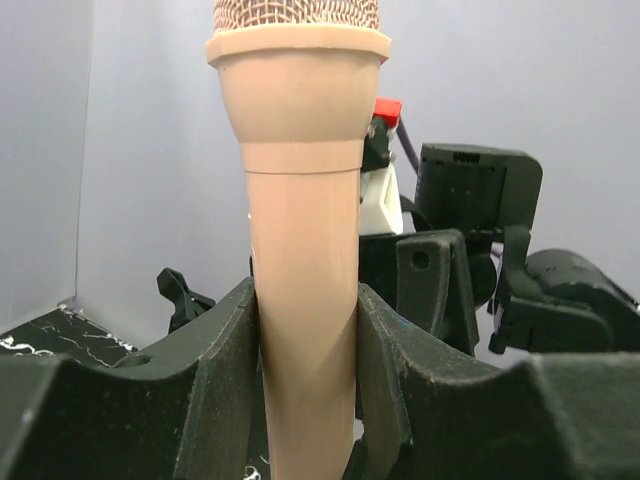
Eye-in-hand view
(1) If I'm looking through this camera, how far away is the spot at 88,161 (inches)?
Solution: ~28 inches.
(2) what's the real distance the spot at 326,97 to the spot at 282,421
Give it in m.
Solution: ~0.10 metres.
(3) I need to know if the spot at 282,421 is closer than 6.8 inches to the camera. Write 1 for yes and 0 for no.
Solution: 1
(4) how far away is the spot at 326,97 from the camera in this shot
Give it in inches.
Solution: ~4 inches.
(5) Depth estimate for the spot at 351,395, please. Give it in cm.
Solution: ~13 centimetres.
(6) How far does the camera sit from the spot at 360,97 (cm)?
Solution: ~10 centimetres.
